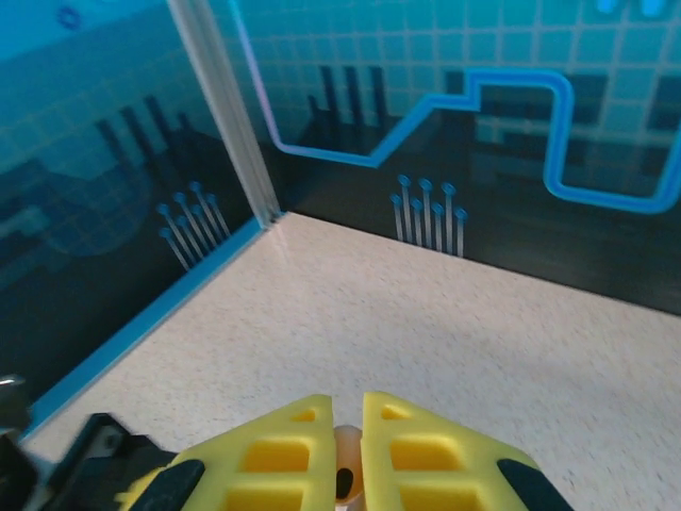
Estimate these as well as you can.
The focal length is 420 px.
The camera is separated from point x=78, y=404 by 23.7 inches.
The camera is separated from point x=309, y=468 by 2.4 inches.
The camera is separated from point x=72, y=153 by 23.2 inches.
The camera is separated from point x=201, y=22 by 26.1 inches.
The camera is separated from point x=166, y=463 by 6.7 inches.
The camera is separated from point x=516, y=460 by 2.4 inches.
